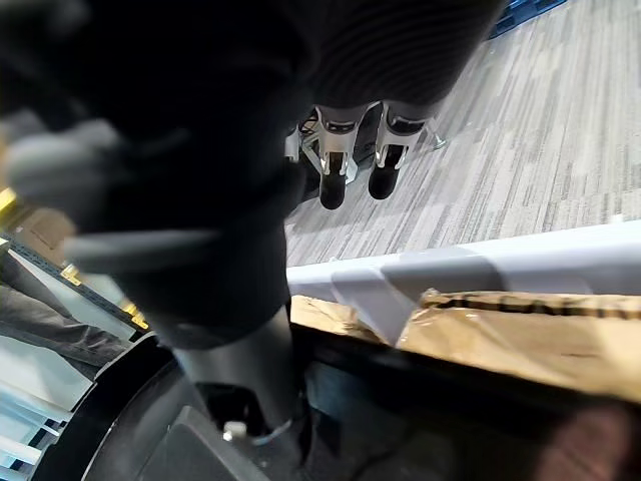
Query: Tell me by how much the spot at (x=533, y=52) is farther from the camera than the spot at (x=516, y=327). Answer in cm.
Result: by 112.7 cm
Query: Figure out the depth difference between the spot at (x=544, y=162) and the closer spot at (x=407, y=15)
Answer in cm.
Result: It's 75.7 cm deeper.
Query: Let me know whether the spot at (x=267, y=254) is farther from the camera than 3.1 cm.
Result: Yes
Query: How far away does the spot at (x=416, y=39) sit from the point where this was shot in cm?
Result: Roughly 6.4 cm from the viewpoint.
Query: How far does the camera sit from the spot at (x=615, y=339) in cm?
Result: Around 5.9 cm.
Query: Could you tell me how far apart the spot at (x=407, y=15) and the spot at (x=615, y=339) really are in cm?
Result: Around 7.6 cm, point to point.
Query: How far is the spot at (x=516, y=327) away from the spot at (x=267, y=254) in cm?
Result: About 6.1 cm, straight-line.
